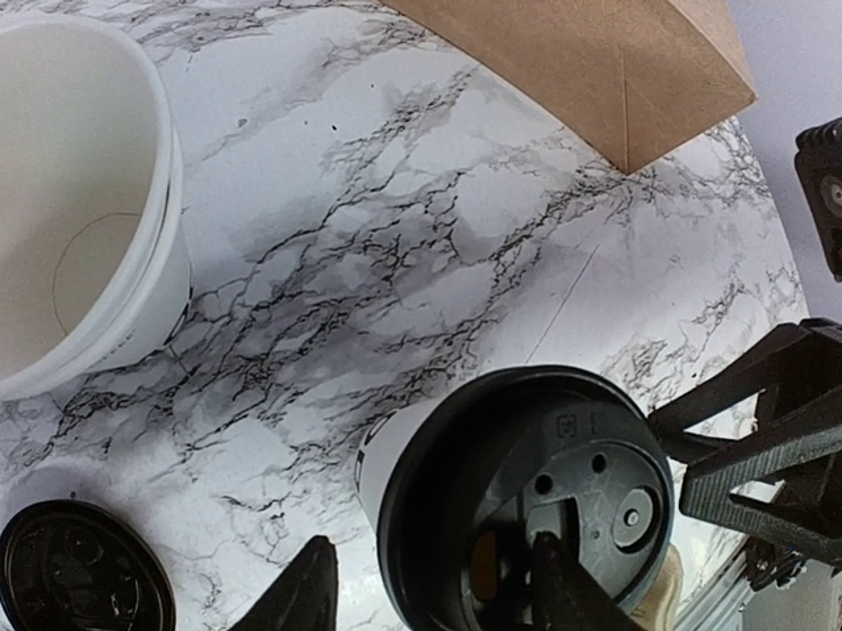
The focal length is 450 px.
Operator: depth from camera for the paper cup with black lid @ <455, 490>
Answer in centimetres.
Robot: 9.1 centimeters.
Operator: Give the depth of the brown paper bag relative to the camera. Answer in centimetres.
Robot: 22.0 centimeters.
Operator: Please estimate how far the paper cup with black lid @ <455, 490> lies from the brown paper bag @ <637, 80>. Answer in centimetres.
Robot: 25.3 centimeters.
